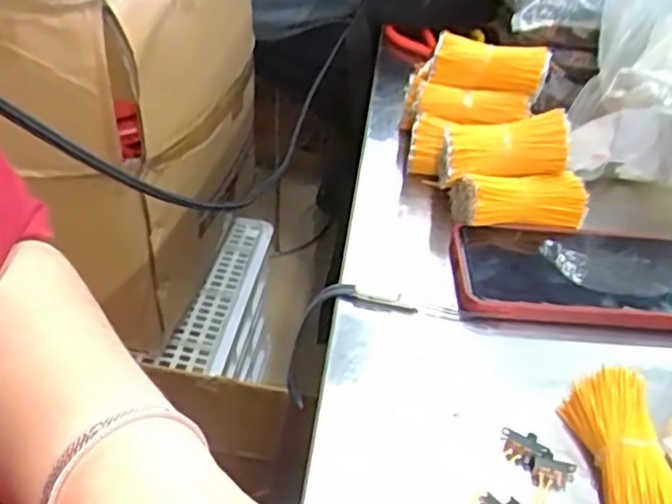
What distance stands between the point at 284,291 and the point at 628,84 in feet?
3.78

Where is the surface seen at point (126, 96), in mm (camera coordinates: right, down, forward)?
(-208, -154, 675)

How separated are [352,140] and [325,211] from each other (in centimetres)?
32.0

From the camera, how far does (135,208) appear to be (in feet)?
2.49

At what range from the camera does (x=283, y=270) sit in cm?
158.9

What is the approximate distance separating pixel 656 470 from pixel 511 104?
0.946 ft

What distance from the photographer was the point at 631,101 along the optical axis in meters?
0.47

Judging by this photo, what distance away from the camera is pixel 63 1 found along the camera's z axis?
61.5 cm

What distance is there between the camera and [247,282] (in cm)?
107.7

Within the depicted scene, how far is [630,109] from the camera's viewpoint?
47.4cm

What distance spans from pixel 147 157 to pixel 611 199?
0.47m

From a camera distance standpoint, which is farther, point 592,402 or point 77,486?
point 592,402

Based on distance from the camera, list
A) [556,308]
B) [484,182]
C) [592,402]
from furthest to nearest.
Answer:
[484,182] > [556,308] > [592,402]

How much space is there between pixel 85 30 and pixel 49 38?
0.03 metres

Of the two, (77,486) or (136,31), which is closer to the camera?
(77,486)

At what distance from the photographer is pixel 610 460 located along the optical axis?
30.1 centimetres

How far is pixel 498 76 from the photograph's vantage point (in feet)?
1.62

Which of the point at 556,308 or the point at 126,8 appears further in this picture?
the point at 126,8

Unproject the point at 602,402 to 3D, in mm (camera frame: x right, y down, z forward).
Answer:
(126, 71, 321)

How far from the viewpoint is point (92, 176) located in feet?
2.35

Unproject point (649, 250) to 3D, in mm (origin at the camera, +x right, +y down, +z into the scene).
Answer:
(236, -1, 513)

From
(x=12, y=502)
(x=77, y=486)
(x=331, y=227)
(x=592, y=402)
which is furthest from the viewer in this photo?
(x=331, y=227)

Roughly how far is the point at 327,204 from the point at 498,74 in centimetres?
123.5
